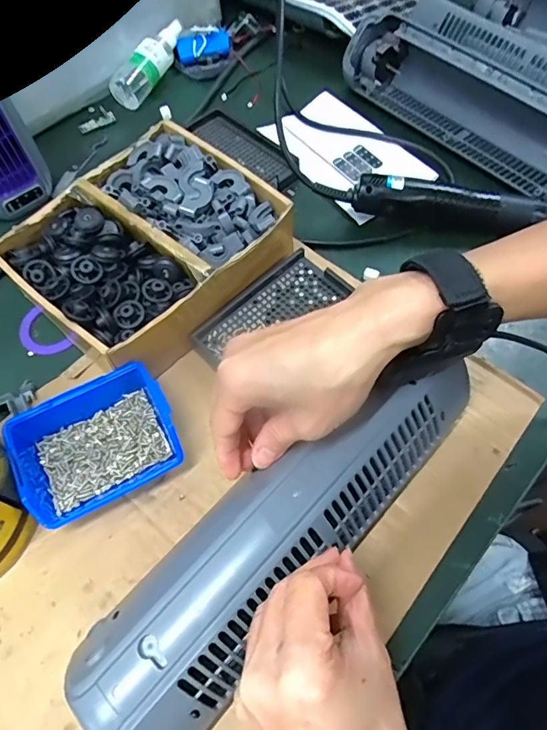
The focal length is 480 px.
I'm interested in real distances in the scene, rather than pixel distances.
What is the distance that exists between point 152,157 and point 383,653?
417 millimetres

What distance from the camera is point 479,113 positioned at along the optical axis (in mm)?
522

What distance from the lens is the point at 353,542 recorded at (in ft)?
1.007

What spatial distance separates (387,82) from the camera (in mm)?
579

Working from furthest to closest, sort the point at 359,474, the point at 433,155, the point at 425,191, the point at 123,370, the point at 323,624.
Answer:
the point at 433,155 > the point at 425,191 > the point at 123,370 > the point at 359,474 > the point at 323,624

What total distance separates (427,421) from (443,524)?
8.1 cm

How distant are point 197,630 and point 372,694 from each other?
0.301 ft

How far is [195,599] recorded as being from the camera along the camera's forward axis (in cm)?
25.6

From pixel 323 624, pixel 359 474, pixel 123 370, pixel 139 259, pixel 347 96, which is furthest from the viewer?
pixel 347 96

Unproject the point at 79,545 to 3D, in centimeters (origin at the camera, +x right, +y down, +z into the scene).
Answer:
(-14.0, 13.0, 34.7)

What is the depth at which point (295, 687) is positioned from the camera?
20.0 centimetres

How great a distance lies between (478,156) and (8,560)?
1.902 feet

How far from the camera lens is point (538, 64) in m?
0.506

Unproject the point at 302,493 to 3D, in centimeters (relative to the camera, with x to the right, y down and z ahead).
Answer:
(1.7, 7.5, 28.1)

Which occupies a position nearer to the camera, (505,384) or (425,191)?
(505,384)

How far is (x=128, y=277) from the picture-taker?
15.52 inches

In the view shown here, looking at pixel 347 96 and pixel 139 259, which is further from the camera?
pixel 347 96

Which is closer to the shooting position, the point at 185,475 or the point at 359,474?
the point at 359,474

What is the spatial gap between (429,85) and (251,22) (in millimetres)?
254

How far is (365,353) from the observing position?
24.2cm

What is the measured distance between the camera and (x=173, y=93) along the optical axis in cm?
61.1

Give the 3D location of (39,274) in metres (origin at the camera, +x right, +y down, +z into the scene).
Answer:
(-0.185, -0.071, 0.379)

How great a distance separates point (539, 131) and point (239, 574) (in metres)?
0.501
